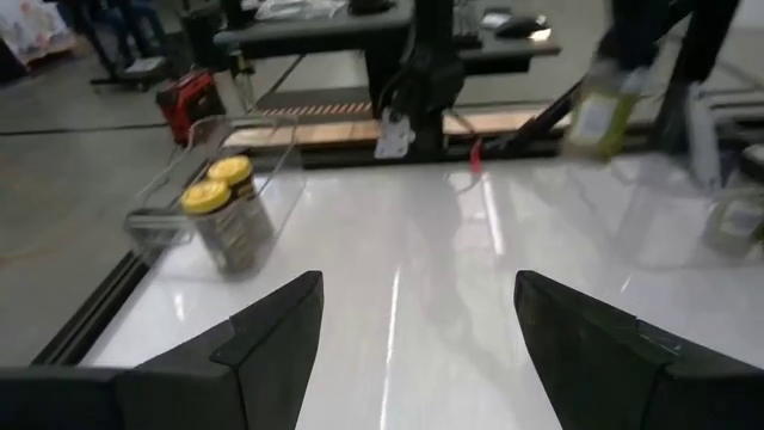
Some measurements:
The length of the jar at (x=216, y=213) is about 0.113 m.
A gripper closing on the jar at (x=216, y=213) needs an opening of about 0.053 m.
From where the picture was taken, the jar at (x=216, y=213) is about 0.410 m away.
